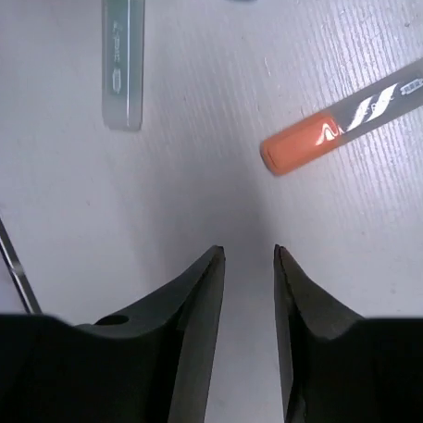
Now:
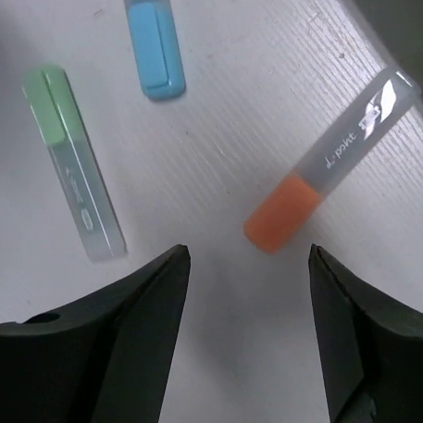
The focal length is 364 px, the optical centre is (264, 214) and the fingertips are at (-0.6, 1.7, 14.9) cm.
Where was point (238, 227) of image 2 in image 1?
[255, 143]
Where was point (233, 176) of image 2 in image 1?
[269, 94]
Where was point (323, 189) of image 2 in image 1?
[348, 133]
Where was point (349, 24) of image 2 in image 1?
out of view
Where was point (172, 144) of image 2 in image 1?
[224, 43]
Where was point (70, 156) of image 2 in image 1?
[123, 13]
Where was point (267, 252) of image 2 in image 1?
[273, 173]
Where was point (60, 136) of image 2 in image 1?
out of view
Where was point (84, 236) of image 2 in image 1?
[106, 96]
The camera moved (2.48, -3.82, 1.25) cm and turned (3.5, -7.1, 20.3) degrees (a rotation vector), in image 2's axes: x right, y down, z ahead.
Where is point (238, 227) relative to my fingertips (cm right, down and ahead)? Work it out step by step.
Match in image 1: (255, 143)
Lens distortion: small
With the camera's turn undone = (255, 143) rotated by (-3.5, 7.1, -20.3) degrees = (279, 165)
Shift in y = 165 - 227 = -62 px
Pixels from centre = 165 - 214 = -49 px
Depth = (focal length × move down - pixels from centre × move ahead) / shift = (364 × (-3.82) - (-49) × 1.25) / (-62) = (-1390.48 - (-61.25)) / (-62) = -1329.23 / (-62) = 21.4 cm
Right of the camera = (x - centre x) × depth / focal length = (238 - 264) × 21.4 / 364 = -1.5 cm
Down from the camera = (y - centre y) × depth / focal length = (227 - 214) × 21.4 / 364 = 0.8 cm
Offset = (right, down, depth) - fingertips = (-1.5, 0.8, 21.4) - (-0.6, 1.7, 14.9) = (-0.9, -0.9, 6.5) cm
Is that point where the fingertips would close? no
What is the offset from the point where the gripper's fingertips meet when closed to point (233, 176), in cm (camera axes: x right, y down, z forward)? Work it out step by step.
Match in image 1: (269, 94)
Lens distortion: small
With the camera's turn undone = (269, 94) rotated by (-3.5, 7.1, -20.3) degrees = (275, 115)
Shift in y = 115 - 176 = -61 px
Pixels from centre = 115 - 214 = -99 px
Depth = (focal length × move down - pixels from centre × move ahead) / shift = (364 × (-3.82) - (-99) × 1.25) / (-61) = (-1390.48 - (-123.75)) / (-61) = -1266.73 / (-61) = 20.8 cm
Right of the camera = (x - centre x) × depth / focal length = (233 - 264) × 20.8 / 364 = -1.8 cm
Down from the camera = (y - centre y) × depth / focal length = (176 - 214) × 20.8 / 364 = -2.2 cm
Offset = (right, down, depth) - fingertips = (-1.8, -2.2, 20.8) - (-0.6, 1.7, 14.9) = (-1.2, -3.9, 5.9) cm
Is that point where the fingertips would close? no
